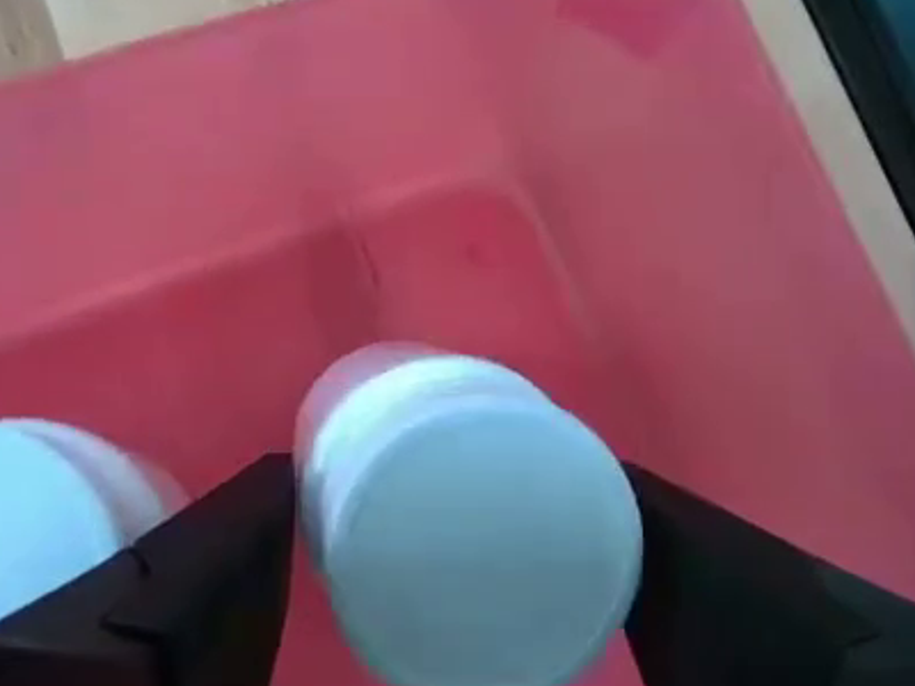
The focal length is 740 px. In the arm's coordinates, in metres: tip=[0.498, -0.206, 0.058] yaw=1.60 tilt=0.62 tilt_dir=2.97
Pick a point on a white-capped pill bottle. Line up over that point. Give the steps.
White-capped pill bottle: at (460, 527)
Where the gripper would land: (461, 501)
Error right in the picture ≈ -0.006 m
Error up in the picture ≈ -0.005 m
Picture right, in the arm's axes = (cos(yaw), sin(yaw)) = (cos(1.60), sin(1.60)) = (-0.029, 1.000)
Picture up, in the arm's axes = (-sin(yaw), cos(yaw)) = (-1.000, -0.029)
Move = error right × picture right + error up × picture up = -0.006 × (-0.029, 1.000) + (-0.005) × (-1.000, -0.029) = (0.005, -0.006) m
New position = tip + move = (0.498, -0.206) + (0.005, -0.006) = (0.503, -0.212) m
Distance to move = √(0.005² + (-0.006)²) = 0.008 m
Lined up to begin with (within 0.02 m)? 0.008 < 0.02, so yes
